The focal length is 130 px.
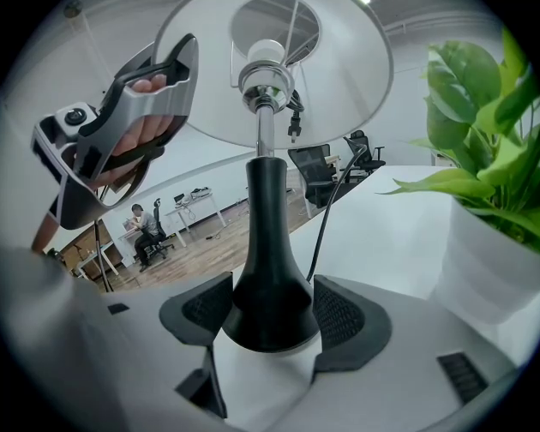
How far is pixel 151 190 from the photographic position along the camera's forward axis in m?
2.876

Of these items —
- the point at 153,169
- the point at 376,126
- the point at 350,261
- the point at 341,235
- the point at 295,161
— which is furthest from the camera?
the point at 153,169

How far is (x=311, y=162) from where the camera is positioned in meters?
1.385

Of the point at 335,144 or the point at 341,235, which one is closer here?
the point at 341,235

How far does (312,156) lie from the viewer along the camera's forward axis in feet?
4.546

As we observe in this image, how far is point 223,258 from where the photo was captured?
167.1 centimetres

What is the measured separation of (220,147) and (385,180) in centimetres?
423.4

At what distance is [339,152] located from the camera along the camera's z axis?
2851mm

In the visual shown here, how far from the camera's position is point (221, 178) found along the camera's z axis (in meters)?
3.833

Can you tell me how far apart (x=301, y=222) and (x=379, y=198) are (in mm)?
1617

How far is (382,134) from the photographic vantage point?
1.850 meters

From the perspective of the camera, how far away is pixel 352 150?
7.388ft

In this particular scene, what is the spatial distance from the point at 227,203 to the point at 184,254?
2.270 m

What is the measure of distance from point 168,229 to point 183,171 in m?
1.762

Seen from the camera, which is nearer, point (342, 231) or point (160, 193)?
point (342, 231)

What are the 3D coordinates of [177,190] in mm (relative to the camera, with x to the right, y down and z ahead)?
(-2653, -713, 3265)

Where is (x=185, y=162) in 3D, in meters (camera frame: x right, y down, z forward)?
(-2.414, -1.513, 3.181)
